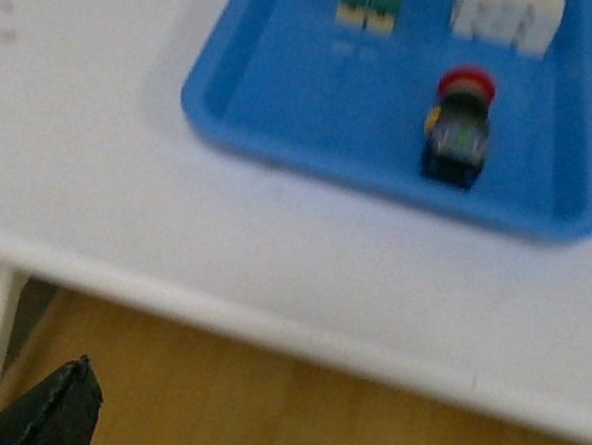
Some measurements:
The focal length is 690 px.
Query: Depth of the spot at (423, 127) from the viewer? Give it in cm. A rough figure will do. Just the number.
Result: 46
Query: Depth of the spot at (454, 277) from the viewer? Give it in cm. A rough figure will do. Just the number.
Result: 40
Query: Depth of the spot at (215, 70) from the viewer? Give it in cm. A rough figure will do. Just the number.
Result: 42
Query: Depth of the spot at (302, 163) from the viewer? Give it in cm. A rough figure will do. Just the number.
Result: 40
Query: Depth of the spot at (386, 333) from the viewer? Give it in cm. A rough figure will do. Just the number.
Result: 37
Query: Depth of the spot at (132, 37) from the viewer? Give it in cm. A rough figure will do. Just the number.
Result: 48
